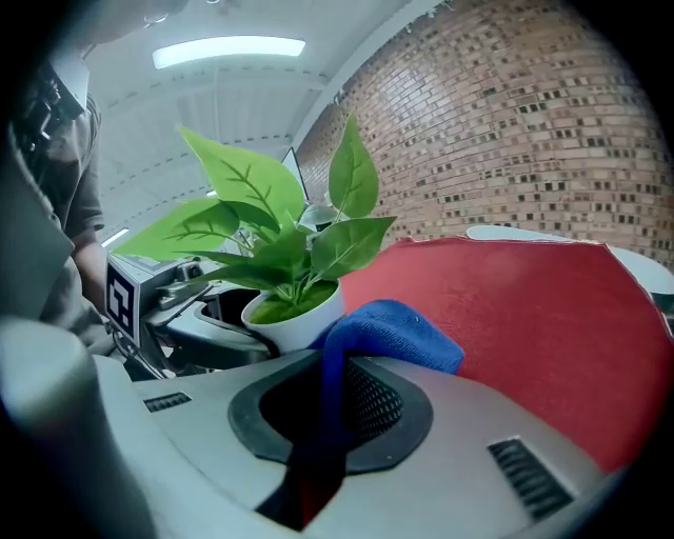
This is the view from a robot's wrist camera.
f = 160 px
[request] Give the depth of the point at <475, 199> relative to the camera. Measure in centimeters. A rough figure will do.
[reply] 98
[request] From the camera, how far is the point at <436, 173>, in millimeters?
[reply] 1156
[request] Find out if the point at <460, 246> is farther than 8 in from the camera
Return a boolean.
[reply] True
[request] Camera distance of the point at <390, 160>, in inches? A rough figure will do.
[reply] 58
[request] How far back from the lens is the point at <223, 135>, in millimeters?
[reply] 2171
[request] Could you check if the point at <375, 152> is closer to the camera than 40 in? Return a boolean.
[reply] False
